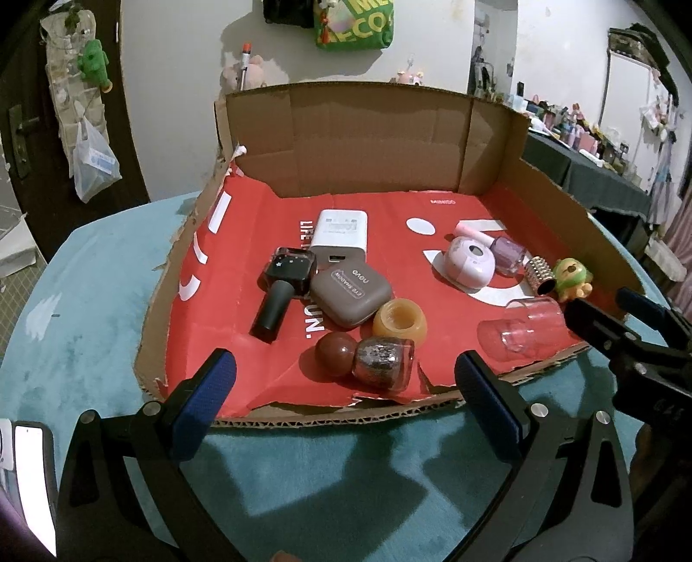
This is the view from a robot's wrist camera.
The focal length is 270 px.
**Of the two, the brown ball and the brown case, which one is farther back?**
The brown case.

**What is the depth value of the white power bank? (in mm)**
209 mm.

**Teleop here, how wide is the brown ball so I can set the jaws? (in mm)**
21 mm.

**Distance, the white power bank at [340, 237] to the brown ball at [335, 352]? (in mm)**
100 mm.

